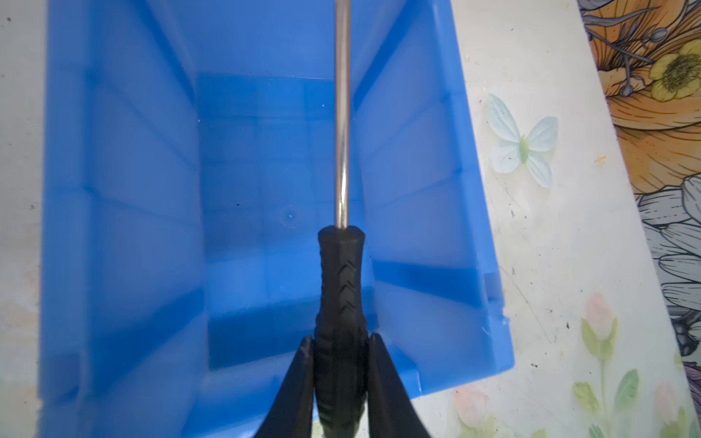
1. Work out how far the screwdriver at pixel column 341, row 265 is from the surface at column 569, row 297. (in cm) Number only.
31.6
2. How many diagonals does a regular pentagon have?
A regular pentagon has five diagonals.
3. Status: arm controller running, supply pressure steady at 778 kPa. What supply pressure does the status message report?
778 kPa.
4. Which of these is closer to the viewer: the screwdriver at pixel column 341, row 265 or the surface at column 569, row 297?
screwdriver at pixel column 341, row 265
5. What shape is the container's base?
Roughly rectangular.
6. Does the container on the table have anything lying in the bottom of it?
No, it looks empty.
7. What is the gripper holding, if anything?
It is holding a tool with a black handle and a long metal shaft.
